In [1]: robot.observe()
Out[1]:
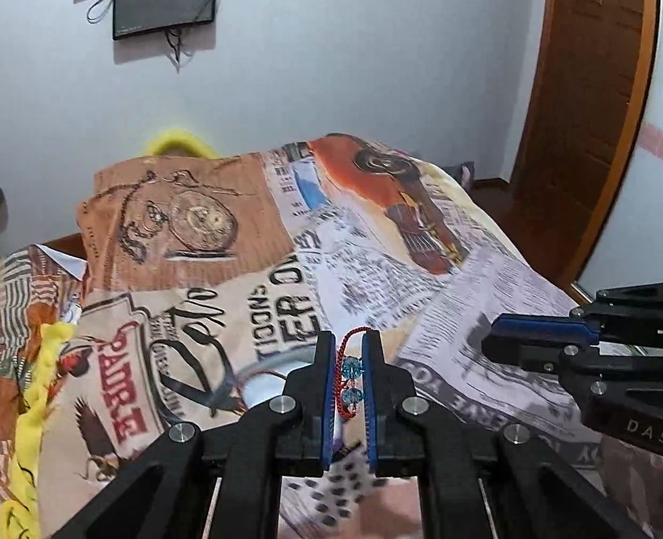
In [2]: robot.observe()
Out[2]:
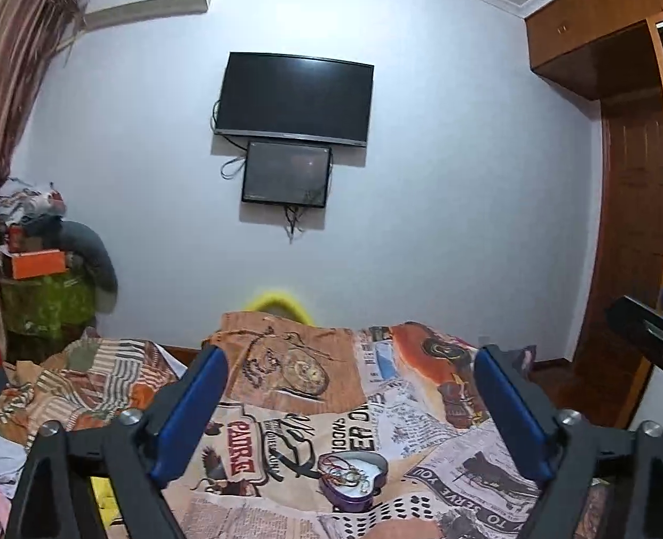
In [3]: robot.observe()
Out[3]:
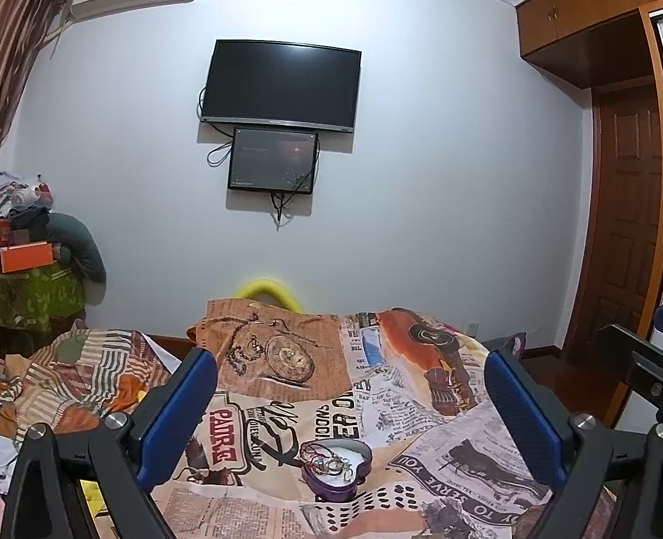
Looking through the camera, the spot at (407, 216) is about 165.6 centimetres away.
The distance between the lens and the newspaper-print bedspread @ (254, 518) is 29.6 centimetres.
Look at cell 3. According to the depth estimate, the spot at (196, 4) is 122.9 centimetres from the camera.
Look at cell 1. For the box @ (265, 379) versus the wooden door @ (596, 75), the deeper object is the wooden door.
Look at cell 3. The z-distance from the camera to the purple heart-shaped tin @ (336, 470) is 38.2 centimetres.
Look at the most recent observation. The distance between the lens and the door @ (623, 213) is 143.5 centimetres.
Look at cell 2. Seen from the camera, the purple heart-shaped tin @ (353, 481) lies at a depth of 38.3 centimetres.
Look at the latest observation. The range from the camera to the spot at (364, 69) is 145.6 centimetres.
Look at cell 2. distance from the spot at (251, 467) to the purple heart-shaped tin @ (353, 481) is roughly 14.5 centimetres
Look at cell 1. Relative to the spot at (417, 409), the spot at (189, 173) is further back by 51.7 centimetres.
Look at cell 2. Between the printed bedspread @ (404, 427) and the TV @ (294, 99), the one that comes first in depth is the printed bedspread.
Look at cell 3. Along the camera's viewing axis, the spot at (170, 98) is 134.4 centimetres out.
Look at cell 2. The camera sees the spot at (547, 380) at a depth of 181.9 centimetres.
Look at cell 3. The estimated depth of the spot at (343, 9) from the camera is 135.6 centimetres.
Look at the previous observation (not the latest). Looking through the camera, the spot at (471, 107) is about 157.1 centimetres away.
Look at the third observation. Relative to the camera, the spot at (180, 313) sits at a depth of 158.6 centimetres.
